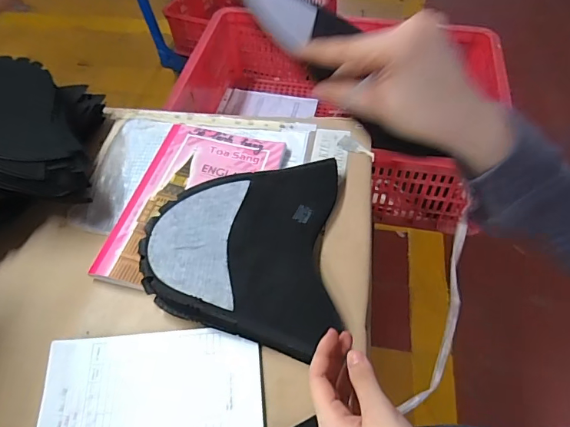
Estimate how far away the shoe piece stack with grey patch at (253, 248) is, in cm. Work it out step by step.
Opposite edges: (139, 268), (319, 268)
Actual span ≈ 20.8 cm
Span in pixels = 319 − 139 = 180 px
Focal length ≈ 430 px
Depth = focal length × actual span ÷ span in pixels = 430 × 20.8 ÷ 180 = 49.7 cm
